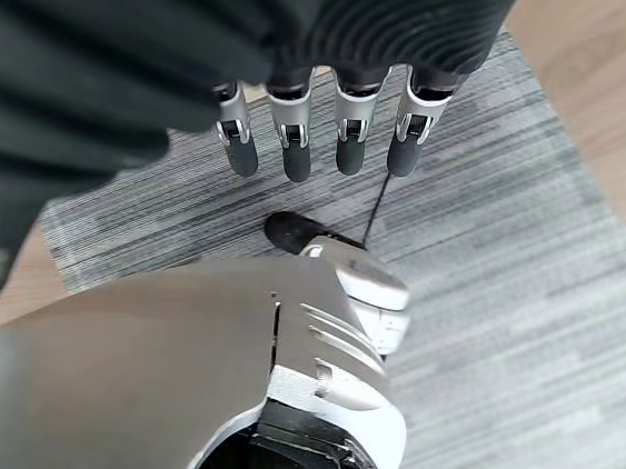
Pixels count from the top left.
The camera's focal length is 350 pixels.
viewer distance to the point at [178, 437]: 9 cm
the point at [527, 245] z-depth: 63 cm
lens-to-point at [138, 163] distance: 7 cm
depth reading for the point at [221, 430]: 9 cm
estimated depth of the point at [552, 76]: 55 cm
